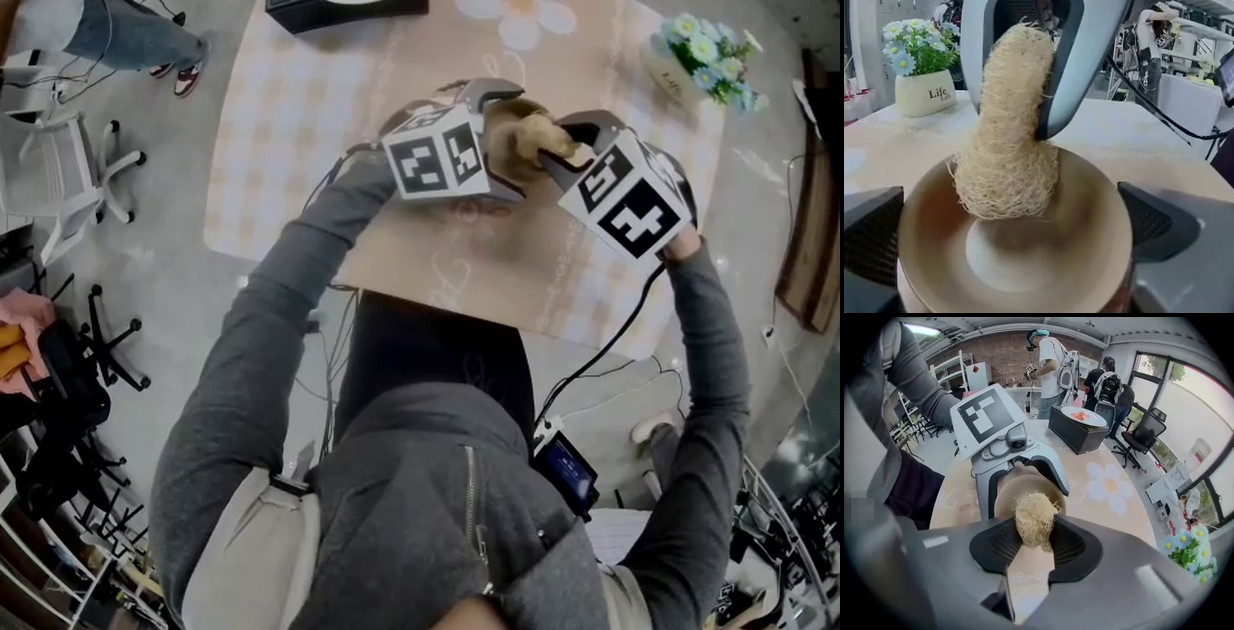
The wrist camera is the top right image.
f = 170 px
> Find the real distance, not the image one, between the flower pot at <924, 80> and the loofah scrubber at <1006, 127>.
25.5 cm
> Find which of the loofah scrubber at <1006, 127> and the flower pot at <924, 80> lies farther from the camera.
The flower pot sits farther back.
> How far does the camera sit from point <1069, 101>?
About 9.8 cm from the camera.
